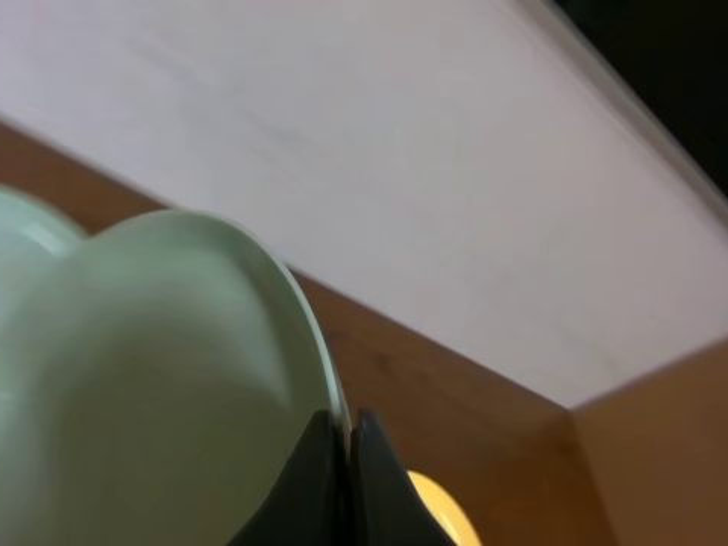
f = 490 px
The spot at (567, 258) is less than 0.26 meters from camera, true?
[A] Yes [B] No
B
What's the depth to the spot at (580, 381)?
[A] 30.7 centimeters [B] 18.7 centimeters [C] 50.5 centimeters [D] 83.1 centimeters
D
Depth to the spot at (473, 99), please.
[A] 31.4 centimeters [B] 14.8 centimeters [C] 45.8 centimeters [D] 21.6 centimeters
C
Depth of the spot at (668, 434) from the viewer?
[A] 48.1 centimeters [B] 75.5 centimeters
B
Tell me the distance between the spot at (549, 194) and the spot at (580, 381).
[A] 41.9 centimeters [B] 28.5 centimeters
A
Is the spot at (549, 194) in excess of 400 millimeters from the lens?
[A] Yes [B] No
A
